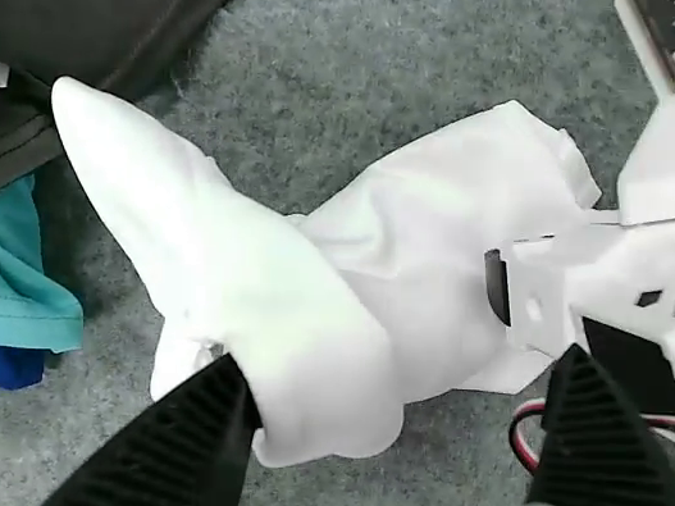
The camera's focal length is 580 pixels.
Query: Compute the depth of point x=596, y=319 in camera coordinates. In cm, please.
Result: 14.9 cm
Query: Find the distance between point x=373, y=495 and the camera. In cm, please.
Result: 29.4 cm
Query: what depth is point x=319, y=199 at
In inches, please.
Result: 11.2 in
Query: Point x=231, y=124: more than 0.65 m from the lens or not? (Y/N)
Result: N
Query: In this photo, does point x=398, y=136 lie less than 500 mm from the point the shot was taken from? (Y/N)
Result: Y
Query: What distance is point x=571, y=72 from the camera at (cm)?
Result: 29.7 cm
